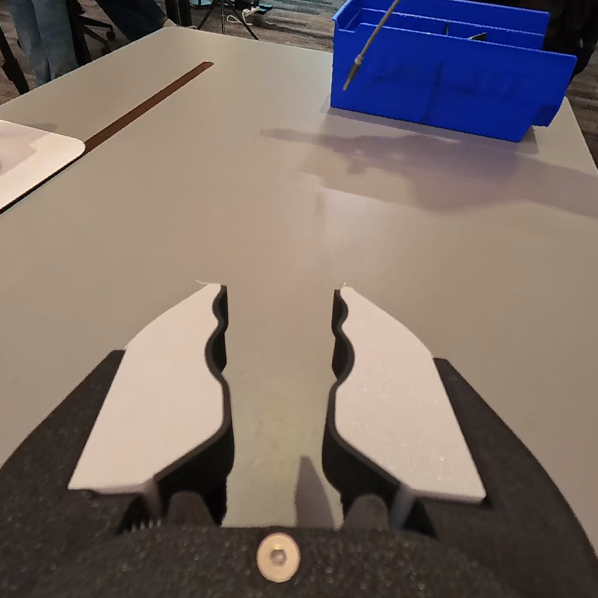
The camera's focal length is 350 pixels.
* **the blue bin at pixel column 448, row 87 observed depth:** 18.6 in.
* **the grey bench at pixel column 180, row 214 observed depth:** 13.5 in.
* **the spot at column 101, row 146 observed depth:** 16.2 in.
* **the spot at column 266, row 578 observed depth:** 1.8 in.
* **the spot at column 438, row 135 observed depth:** 19.7 in.
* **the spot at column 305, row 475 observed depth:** 7.8 in.
